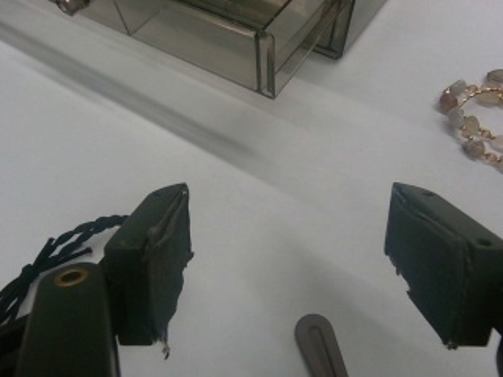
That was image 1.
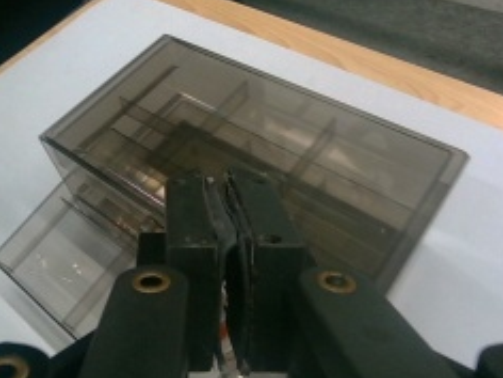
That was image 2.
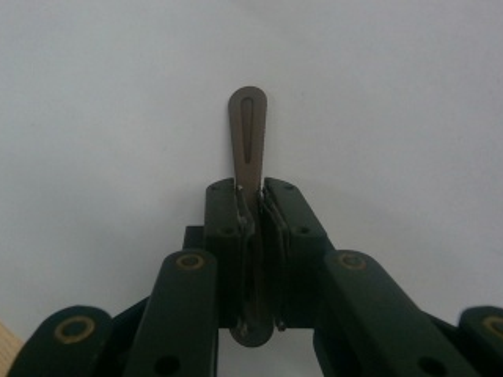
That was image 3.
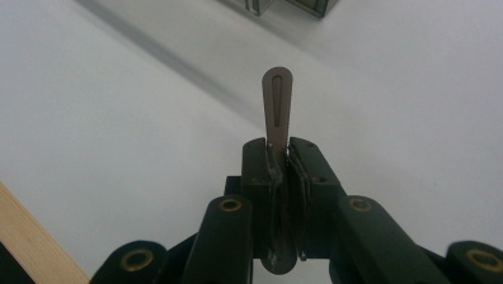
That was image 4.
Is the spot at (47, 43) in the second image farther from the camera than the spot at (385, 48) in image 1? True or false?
True.
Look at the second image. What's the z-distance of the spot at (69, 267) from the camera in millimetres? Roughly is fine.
359 mm.
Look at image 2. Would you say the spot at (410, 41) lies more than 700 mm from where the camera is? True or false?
True.
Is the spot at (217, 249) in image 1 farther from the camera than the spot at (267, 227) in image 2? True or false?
True.
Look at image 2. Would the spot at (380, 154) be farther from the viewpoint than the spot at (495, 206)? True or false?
False.
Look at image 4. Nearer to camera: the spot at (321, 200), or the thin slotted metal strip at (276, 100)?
The spot at (321, 200).
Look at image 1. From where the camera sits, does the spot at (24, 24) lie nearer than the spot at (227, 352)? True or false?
False.
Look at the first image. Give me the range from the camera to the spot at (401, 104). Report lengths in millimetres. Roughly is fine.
178 mm.
